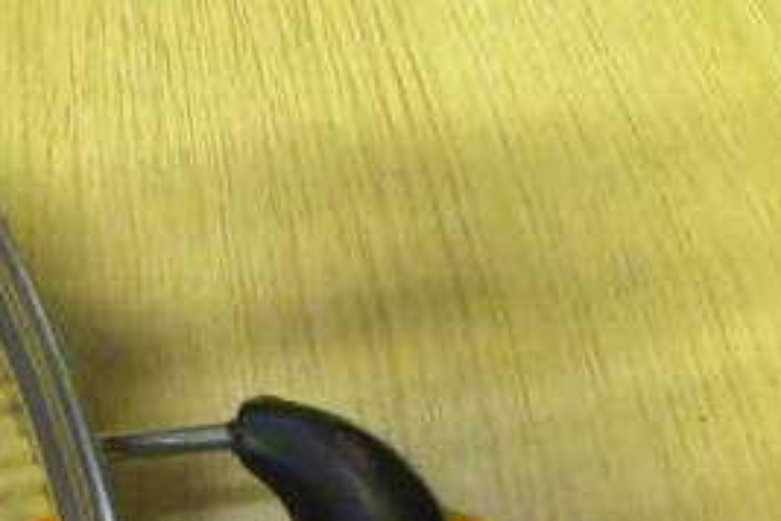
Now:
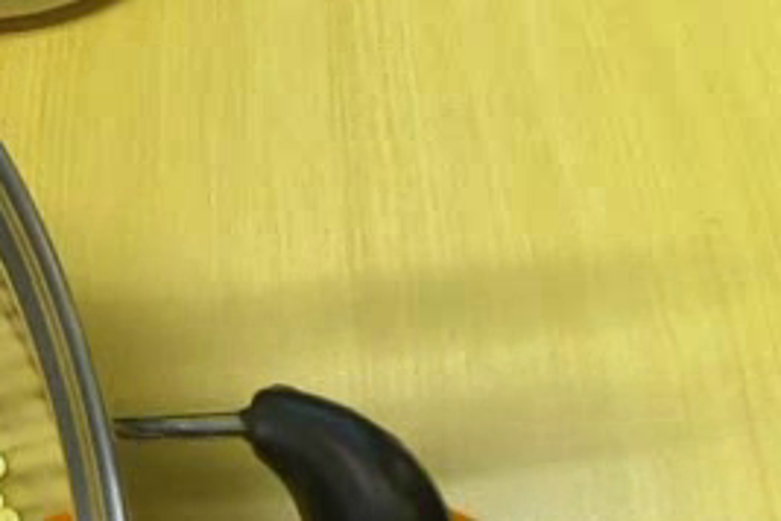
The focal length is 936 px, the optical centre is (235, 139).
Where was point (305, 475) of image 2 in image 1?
on the gripper
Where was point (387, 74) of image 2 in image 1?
out of view
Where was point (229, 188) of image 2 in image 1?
out of view
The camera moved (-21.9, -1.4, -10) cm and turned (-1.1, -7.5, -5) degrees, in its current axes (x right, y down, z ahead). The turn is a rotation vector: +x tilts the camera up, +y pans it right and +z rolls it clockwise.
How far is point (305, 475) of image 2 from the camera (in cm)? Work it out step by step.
Match in image 1: it moves with the camera, so can't triangulate
Estimated depth: about 11.9 cm
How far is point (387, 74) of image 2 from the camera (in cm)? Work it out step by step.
Match in image 1: out of view, so can't triangulate
Estimated depth: about 37.0 cm
